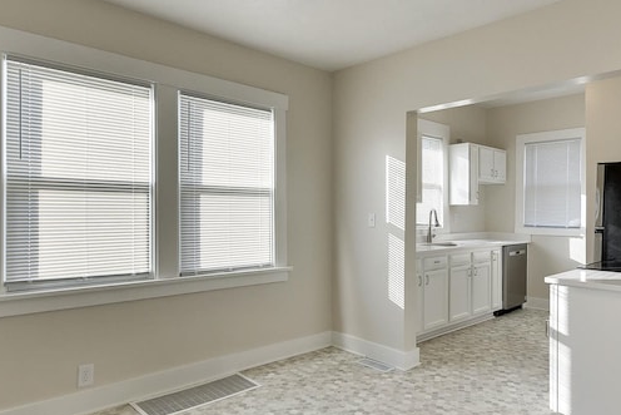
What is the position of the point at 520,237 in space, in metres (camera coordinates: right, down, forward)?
(2.75, 0.39, 5.68)

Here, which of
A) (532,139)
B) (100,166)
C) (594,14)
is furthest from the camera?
(532,139)

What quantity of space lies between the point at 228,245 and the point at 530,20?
2.66m

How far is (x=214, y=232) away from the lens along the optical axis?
138 inches

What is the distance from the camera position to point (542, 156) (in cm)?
551

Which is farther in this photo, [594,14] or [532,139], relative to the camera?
[532,139]

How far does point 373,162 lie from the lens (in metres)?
3.87

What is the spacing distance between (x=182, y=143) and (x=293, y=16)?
1.18m

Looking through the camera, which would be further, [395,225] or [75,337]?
[395,225]

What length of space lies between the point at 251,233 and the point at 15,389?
1.78 m

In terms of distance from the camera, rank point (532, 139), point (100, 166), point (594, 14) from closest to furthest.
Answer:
point (594, 14) → point (100, 166) → point (532, 139)

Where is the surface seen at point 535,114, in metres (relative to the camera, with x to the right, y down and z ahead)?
(2.89, -1.19, 5.54)

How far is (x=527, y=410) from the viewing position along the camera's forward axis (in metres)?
2.74

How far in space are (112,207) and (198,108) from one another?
948 millimetres

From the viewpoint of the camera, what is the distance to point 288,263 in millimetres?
3928

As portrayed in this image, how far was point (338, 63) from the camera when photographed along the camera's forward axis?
3974mm

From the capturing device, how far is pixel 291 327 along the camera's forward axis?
3946 millimetres

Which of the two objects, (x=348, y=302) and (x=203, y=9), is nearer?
(x=203, y=9)

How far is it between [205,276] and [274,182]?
3.18ft

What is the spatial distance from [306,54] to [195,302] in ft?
7.13

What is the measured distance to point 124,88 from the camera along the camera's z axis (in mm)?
3056

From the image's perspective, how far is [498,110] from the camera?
5963 millimetres

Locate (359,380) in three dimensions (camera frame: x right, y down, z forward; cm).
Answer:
(37, 129, 333)
